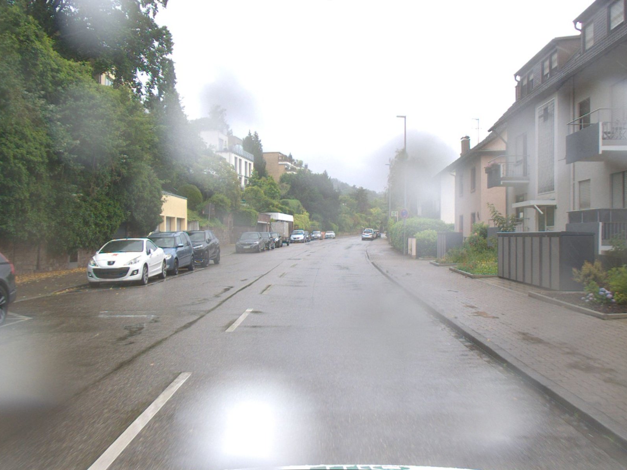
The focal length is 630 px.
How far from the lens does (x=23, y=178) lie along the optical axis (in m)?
19.7

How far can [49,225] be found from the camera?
22635 millimetres

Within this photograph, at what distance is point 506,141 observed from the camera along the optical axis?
33232 millimetres

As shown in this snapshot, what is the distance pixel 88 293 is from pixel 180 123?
164 feet

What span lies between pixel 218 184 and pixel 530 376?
58181 millimetres

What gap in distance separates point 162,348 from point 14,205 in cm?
1328

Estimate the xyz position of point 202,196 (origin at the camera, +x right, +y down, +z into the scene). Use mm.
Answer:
(-9905, -3271, 56789)

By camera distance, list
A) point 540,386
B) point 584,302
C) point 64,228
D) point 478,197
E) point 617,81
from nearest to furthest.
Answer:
point 540,386 → point 584,302 → point 617,81 → point 64,228 → point 478,197

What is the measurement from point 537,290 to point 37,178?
53.6ft

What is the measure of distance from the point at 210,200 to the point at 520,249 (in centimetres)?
4153

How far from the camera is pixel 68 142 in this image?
22641 mm

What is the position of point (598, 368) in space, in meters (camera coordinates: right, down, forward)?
(3.21, 1.44, 7.08)

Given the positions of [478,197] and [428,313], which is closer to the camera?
[428,313]

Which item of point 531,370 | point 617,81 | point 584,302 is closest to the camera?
point 531,370

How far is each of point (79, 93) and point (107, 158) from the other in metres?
2.72

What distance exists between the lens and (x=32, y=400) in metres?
6.08

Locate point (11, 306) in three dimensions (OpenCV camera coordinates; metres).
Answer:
(-5.32, 1.21, 11.26)

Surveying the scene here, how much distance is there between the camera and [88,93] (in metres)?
24.2

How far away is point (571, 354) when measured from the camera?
26.4 ft

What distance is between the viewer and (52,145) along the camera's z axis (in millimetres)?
21875

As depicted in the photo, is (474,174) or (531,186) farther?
(474,174)

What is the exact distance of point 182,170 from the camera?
63.2 metres

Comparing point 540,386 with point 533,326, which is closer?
point 540,386
